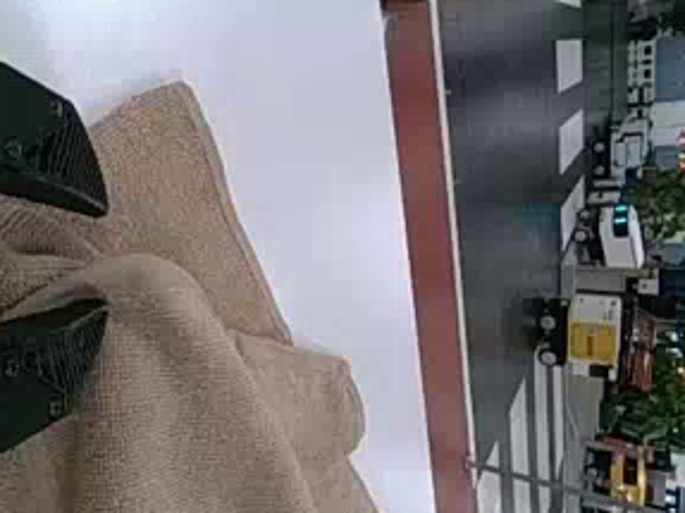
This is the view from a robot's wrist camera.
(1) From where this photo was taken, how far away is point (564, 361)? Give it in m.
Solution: roughly 5.25 m
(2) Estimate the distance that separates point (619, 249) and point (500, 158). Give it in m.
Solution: roughly 3.42 m
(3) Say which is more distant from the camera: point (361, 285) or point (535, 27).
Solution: point (535, 27)
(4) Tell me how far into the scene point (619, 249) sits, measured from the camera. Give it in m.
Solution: roughly 6.59 m
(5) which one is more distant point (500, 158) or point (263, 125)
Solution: point (500, 158)
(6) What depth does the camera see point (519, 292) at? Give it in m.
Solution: roughly 4.64 m
